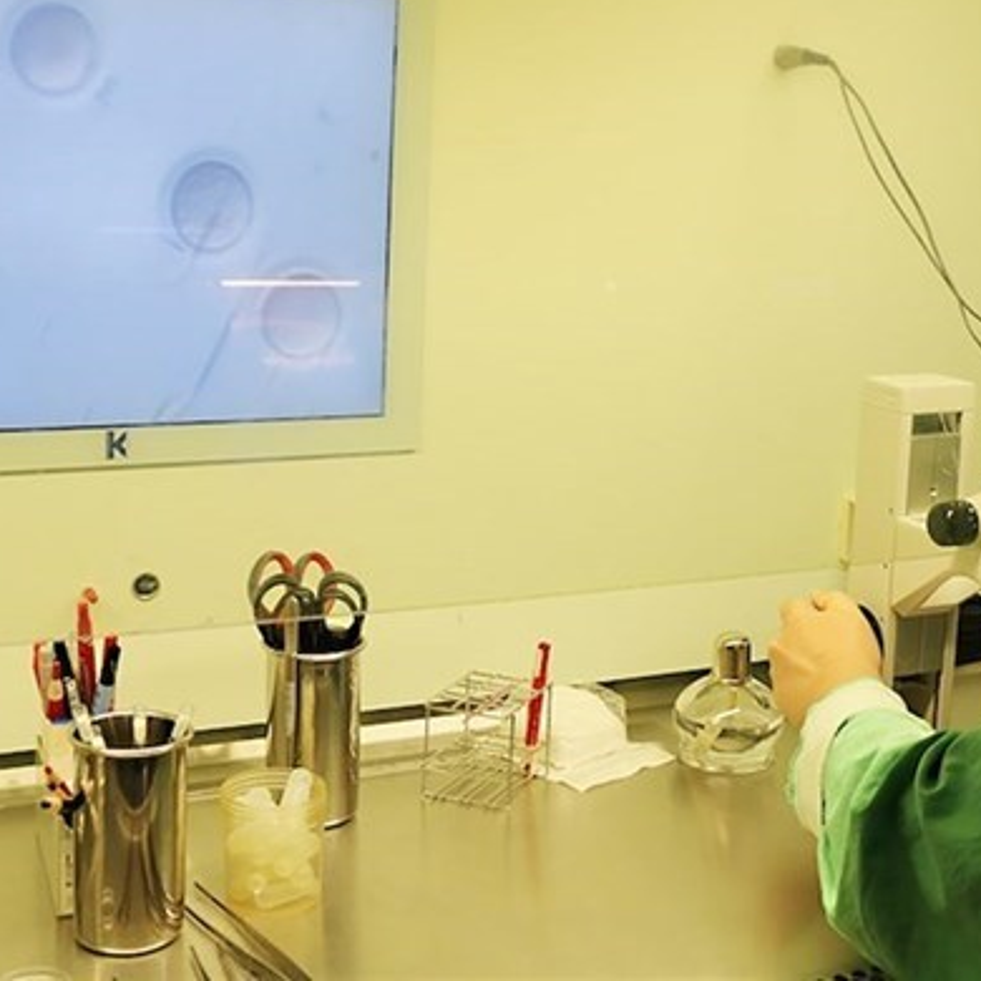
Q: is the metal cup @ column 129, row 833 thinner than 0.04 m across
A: no
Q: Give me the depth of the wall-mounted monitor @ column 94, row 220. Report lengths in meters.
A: 1.486 m
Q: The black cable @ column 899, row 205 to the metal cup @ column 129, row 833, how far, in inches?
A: 29.6 in
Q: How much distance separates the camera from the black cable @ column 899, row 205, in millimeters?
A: 1788 mm
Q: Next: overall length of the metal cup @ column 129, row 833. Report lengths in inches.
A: 4.8 in
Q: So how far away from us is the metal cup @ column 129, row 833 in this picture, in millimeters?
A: 1267 mm
